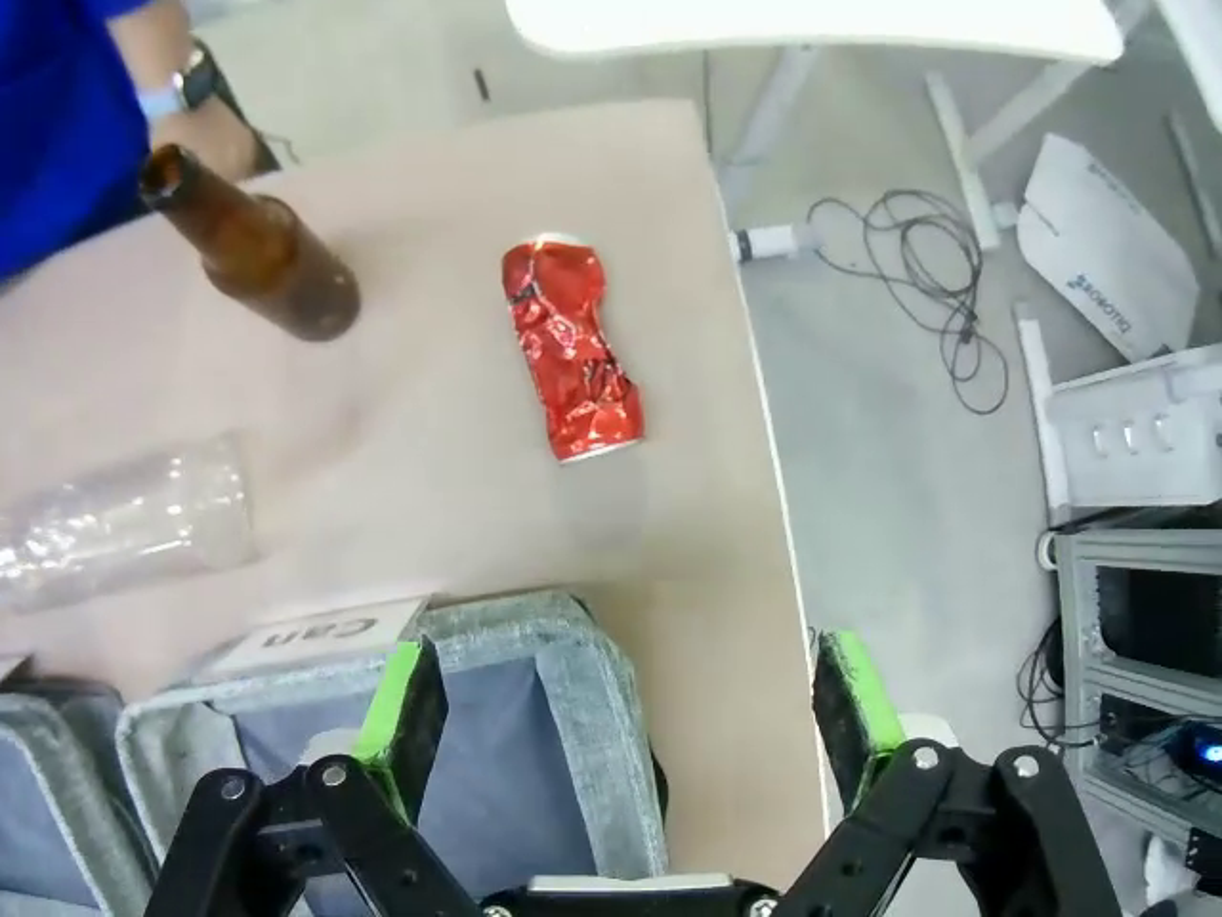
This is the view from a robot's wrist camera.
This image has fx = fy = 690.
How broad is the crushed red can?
~4.4 cm
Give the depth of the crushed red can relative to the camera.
~36.1 cm
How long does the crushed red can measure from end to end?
~12.2 cm
